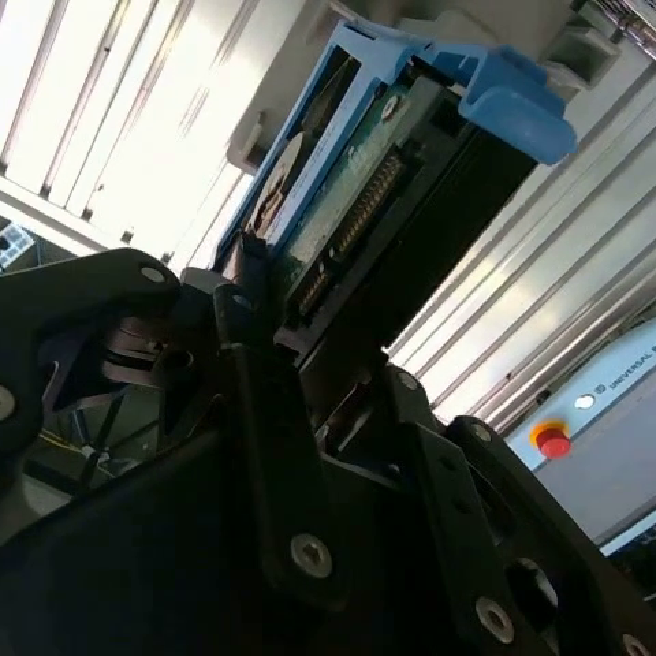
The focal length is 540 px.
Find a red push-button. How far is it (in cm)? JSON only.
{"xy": [552, 439], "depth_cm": 52.3}
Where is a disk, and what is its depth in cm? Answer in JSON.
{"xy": [371, 178], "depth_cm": 11.4}
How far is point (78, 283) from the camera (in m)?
0.097
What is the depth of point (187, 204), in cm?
47.8
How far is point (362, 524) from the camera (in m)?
0.083
